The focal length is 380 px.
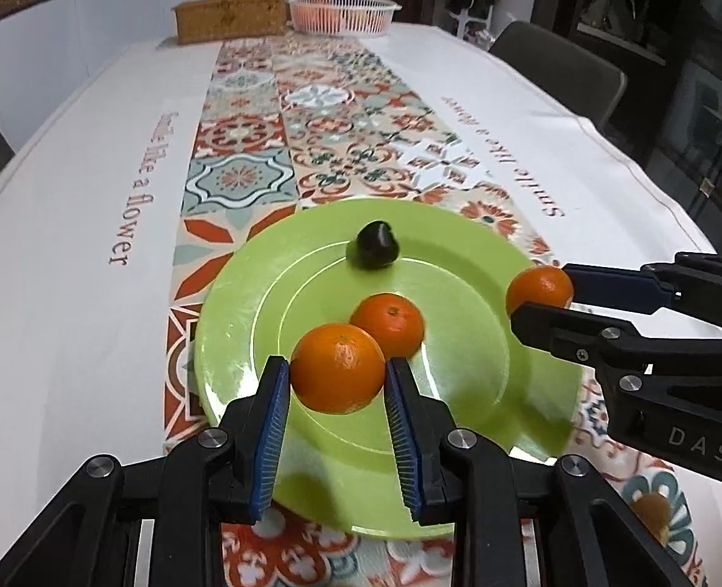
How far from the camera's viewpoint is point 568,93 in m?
0.550

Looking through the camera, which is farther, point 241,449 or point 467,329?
point 467,329

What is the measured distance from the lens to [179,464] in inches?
2.64

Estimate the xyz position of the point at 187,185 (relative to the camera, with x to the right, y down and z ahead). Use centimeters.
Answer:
(-15.3, -9.5, 30.4)

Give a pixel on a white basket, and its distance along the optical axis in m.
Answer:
[344, 14], 0.658 m

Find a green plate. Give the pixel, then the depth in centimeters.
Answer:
[471,382], 20.2 centimeters

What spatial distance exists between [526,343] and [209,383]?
5.68 inches

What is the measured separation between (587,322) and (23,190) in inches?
19.77

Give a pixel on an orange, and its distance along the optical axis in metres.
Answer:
(337, 369), 0.111 metres

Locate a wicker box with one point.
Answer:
(230, 16)

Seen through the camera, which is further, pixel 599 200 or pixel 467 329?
pixel 599 200

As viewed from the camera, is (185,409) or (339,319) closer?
(185,409)

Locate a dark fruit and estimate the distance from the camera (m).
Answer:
[375, 245], 0.237 m

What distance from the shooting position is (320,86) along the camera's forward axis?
0.470m

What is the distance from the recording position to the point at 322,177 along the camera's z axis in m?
0.323

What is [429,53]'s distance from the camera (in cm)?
65.5

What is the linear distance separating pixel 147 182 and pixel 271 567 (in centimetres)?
32.6

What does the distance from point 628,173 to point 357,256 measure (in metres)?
0.432

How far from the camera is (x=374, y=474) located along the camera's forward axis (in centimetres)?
16.0

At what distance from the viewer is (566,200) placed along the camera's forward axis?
342 mm

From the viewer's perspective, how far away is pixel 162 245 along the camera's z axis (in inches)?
10.07

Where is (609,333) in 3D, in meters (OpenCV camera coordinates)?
(0.083, 0.015, 0.108)
